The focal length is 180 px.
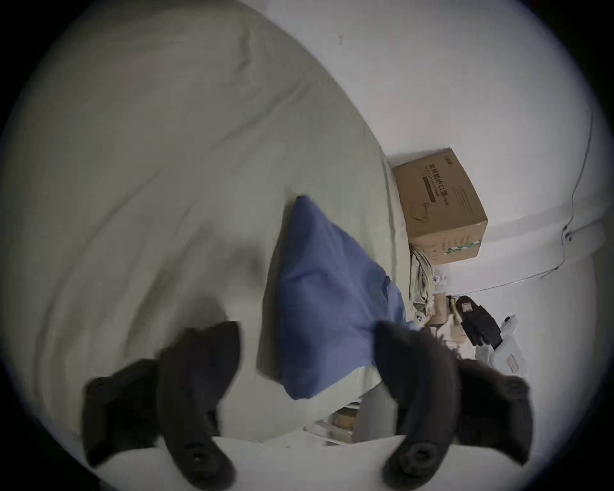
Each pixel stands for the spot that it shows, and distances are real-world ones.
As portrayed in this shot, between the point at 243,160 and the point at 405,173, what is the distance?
1.27m

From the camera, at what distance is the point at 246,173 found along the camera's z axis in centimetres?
15.1

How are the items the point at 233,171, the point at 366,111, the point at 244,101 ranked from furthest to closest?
1. the point at 366,111
2. the point at 244,101
3. the point at 233,171

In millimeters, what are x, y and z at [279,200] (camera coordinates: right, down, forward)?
(-27, -46, 178)

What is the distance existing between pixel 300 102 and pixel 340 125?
0.19m

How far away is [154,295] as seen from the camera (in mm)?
78

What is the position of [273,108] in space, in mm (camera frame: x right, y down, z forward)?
(-47, -195, 206)

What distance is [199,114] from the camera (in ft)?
0.38

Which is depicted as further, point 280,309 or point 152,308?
point 280,309

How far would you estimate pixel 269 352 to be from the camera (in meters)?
0.13

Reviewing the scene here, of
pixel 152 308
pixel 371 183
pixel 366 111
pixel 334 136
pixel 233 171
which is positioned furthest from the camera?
pixel 366 111

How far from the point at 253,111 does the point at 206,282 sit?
7.77 inches

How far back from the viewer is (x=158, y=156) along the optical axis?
88 millimetres

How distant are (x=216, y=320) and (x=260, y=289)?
0.146 feet

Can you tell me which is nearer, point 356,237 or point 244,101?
point 244,101

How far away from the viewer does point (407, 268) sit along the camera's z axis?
72.3 centimetres

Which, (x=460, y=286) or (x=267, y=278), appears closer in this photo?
(x=267, y=278)

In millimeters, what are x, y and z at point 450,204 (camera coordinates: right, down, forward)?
(815, -240, 806)

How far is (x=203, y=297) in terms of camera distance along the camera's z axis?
0.10m

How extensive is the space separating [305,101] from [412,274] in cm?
81.1

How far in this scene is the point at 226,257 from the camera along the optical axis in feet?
0.40

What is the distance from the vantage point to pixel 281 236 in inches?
6.73

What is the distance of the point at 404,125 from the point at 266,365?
126.7 centimetres
